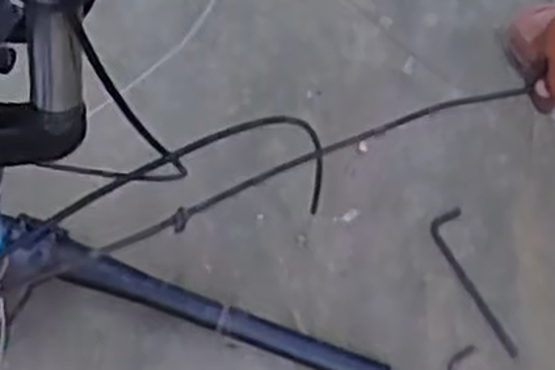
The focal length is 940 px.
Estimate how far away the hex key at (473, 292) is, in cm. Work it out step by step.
Edges: (450, 209), (513, 359)
True size ≈ 13.2 cm
Size in the image = sqrt((513 - 450)^2 + (359 - 209)^2) = 163 px
Depth = focal length * true size / size in the image = 940 * 13.2 / 163 = 76.1 cm
